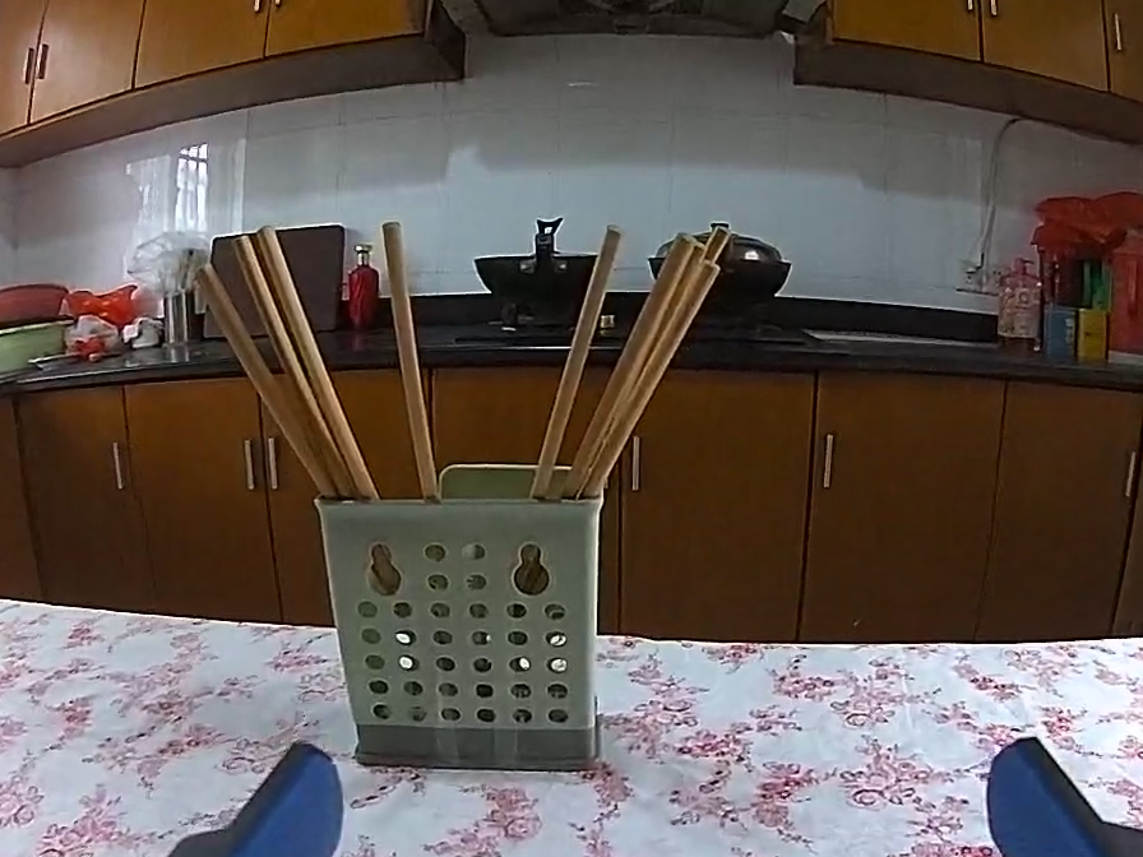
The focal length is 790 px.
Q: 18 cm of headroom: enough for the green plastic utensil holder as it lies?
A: Yes
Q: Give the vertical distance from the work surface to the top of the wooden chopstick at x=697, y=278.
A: 23.7 cm
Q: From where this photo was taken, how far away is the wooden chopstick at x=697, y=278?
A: 28.8 cm
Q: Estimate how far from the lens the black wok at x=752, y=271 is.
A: 159.7 cm
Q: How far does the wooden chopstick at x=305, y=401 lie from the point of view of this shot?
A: 30.3 cm
